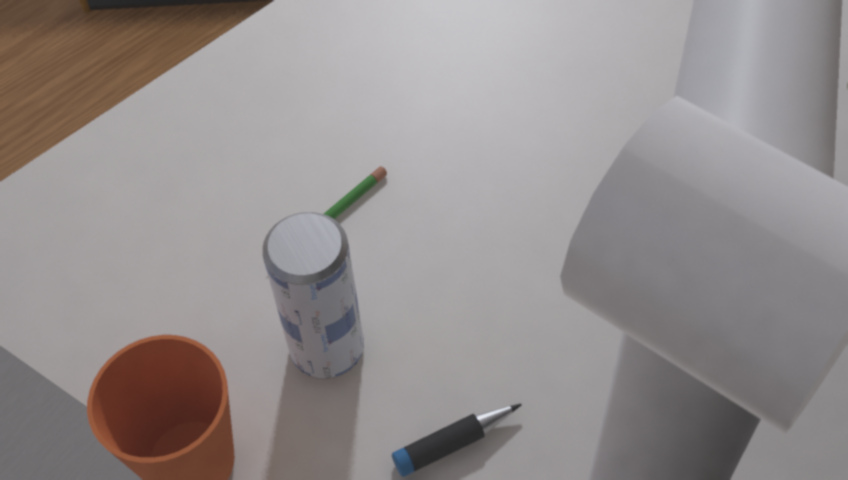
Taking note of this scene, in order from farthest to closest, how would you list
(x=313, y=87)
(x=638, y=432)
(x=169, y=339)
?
(x=313, y=87) > (x=169, y=339) > (x=638, y=432)

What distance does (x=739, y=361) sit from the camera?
0.289 metres

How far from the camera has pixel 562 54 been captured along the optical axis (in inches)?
37.56

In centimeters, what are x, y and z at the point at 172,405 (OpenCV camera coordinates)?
(-16.6, 10.9, 75.4)

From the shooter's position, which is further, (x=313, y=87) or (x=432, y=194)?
(x=313, y=87)

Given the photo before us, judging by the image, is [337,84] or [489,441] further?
[337,84]

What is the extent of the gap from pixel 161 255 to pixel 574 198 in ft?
1.035

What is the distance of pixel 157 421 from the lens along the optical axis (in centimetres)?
75.6

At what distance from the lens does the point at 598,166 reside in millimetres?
889

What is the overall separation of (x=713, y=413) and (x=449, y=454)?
43.2 centimetres

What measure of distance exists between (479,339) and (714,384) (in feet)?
1.656

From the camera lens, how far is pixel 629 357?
34.9 cm

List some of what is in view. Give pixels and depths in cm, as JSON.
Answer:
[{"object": "can", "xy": [315, 293], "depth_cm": 69.6}]

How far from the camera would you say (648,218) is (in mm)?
292

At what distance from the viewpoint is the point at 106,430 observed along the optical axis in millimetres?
690

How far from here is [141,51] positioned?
7.236ft

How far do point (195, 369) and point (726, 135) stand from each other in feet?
1.600

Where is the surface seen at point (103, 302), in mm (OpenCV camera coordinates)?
(-234, 46, 835)
